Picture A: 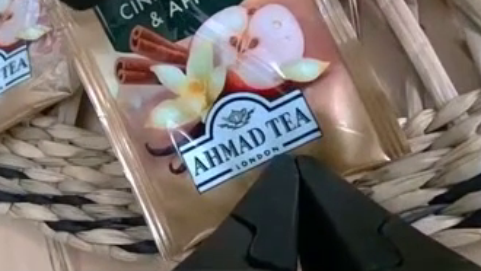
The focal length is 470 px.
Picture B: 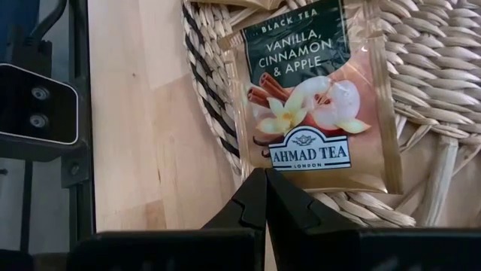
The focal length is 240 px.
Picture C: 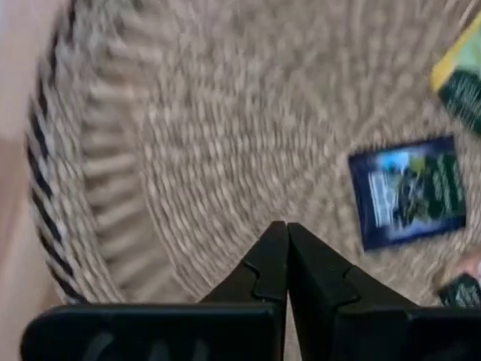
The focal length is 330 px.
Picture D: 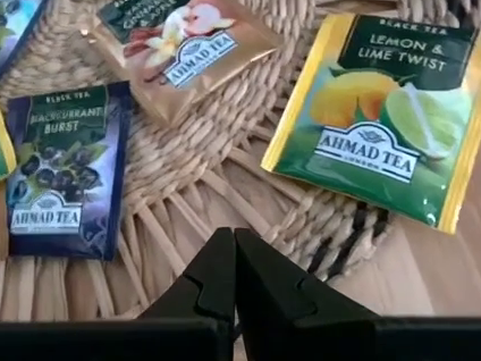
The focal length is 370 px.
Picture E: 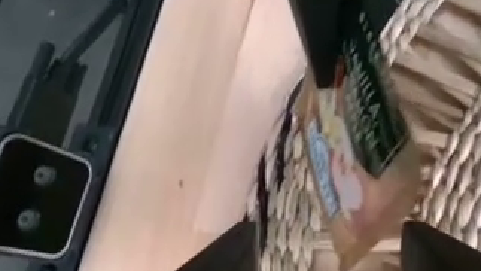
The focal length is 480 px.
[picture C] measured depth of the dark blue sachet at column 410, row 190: 20.7 centimetres
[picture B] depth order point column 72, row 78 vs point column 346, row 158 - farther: point column 72, row 78
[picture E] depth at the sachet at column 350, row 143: 13.2 centimetres
